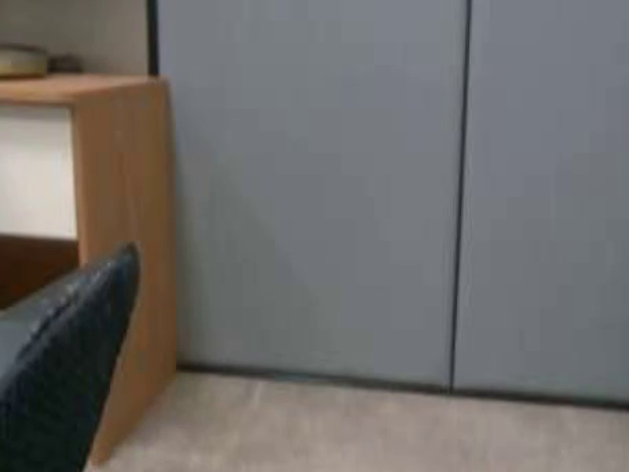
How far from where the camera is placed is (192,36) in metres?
1.285

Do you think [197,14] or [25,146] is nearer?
[25,146]

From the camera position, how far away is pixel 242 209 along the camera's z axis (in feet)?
4.406

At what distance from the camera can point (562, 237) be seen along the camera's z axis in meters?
1.227

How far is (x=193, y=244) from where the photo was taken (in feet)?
4.523

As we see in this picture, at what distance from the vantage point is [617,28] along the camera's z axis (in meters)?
1.123

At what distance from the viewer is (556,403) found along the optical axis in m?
1.308

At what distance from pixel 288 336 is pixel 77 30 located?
1.968 ft

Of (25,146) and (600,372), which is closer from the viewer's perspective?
(25,146)

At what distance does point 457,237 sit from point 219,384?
0.524 meters

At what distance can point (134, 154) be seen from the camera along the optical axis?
3.839 feet

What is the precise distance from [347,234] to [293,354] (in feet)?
0.753

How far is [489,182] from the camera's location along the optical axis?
4.046 ft

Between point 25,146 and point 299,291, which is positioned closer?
point 25,146

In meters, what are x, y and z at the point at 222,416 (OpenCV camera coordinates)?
(-0.167, 0.250, 1.258)

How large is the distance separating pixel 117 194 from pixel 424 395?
0.645 metres

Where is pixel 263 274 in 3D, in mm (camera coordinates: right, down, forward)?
(-99, 58, 1367)

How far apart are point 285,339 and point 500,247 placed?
1.498 feet

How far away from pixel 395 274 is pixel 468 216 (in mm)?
167

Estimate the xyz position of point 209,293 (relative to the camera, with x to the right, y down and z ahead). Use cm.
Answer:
(-21.0, 8.9, 139.9)

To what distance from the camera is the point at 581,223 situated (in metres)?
1.214
